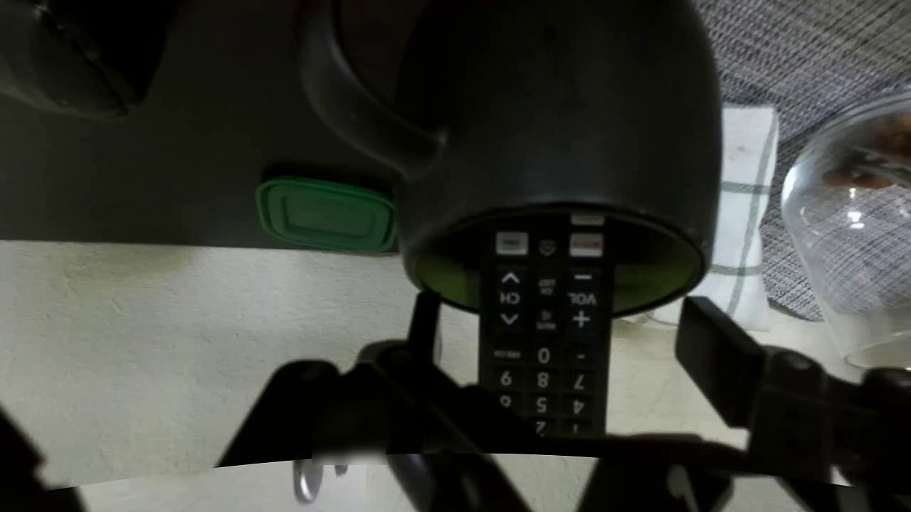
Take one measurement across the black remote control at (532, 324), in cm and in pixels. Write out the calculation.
True size ≈ 3.8 cm
Opposite edges: (480, 322), (610, 327)
Size in pixels = √((610 - 480)² + (327 - 322)²) = 130 px
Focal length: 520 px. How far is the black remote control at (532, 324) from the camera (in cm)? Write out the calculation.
Distance from the camera = focal length × true size / size in pixels = 520 × 3.8 / 130 = 15.2 cm
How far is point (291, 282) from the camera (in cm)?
40.7
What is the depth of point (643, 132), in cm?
11.0
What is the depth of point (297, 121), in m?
0.266
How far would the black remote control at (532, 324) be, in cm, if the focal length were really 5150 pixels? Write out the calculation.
Distance from the camera = focal length × true size / size in pixels = 5150 × 3.8 / 130 = 150.5 cm
